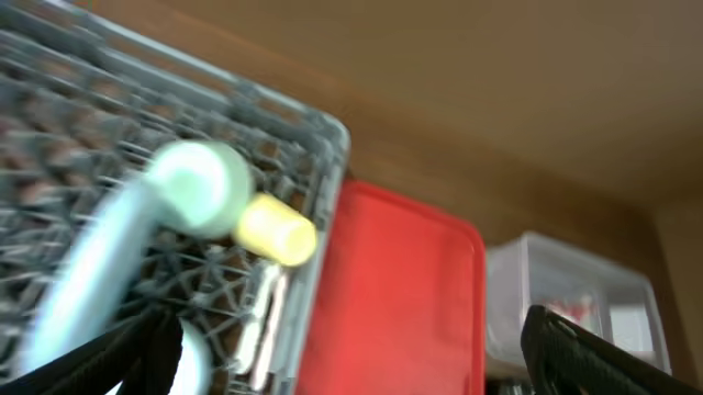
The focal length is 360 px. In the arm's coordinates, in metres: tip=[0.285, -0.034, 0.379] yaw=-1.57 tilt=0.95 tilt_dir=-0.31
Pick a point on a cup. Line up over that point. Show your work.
Cup: pixel (277, 228)
Spot straight below the gripper: (221, 353)
Error right in the picture ≈ 0.031 m
Error up in the picture ≈ 0.124 m
Picture right, in the arm's axes = (cos(yaw), sin(yaw)) = (cos(-1.57), sin(-1.57)) = (0.001, -1.000)
Picture up, in the arm's axes = (-sin(yaw), cos(yaw)) = (1.000, 0.001)
Move = error right · picture right + error up · picture up = 0.031 · (0.001, -1.000) + 0.124 · (1.000, 0.001) = (0.124, -0.031) m
New position = tip + move = (0.285, -0.034) + (0.124, -0.031) = (0.409, -0.065) m
Distance to move = √(0.124² + (-0.031)²) = 0.128 m
Lined up before moving (within 0.02 m)? 0.128 ≥ 0.02, so no
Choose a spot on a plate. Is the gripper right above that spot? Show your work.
Plate: pixel (93, 263)
Spot straight below the gripper: (221, 353)
Error right in the picture ≈ -0.106 m
Error up in the picture ≈ 0.049 m
Picture right, in the arm's axes = (cos(yaw), sin(yaw)) = (cos(-1.57), sin(-1.57)) = (0.001, -1.000)
Picture up, in the arm's axes = (-sin(yaw), cos(yaw)) = (1.000, 0.001)
Move = error right · picture right + error up · picture up = -0.106 · (0.001, -1.000) + 0.049 · (1.000, 0.001) = (0.049, 0.106) m
New position = tip + move = (0.285, -0.034) + (0.049, 0.106) = (0.334, 0.072) m
Distance to move = √(0.049² + 0.106²) = 0.117 m
Lined up (within 0.02 m)? 0.117 ≥ 0.02, so no
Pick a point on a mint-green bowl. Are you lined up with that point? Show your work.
Mint-green bowl: pixel (198, 187)
Spot straight below the gripper: (221, 353)
Error right in the picture ≈ -0.057 m
Error up in the picture ≈ 0.160 m
Picture right, in the arm's axes = (cos(yaw), sin(yaw)) = (cos(-1.57), sin(-1.57)) = (0.001, -1.000)
Picture up, in the arm's axes = (-sin(yaw), cos(yaw)) = (1.000, 0.001)
Move = error right · picture right + error up · picture up = -0.057 · (0.001, -1.000) + 0.160 · (1.000, 0.001) = (0.160, 0.057) m
New position = tip + move = (0.285, -0.034) + (0.160, 0.057) = (0.445, 0.023) m
Distance to move = √(0.160² + 0.057²) = 0.170 m
Lined up (within 0.02 m)? 0.170 ≥ 0.02, so no
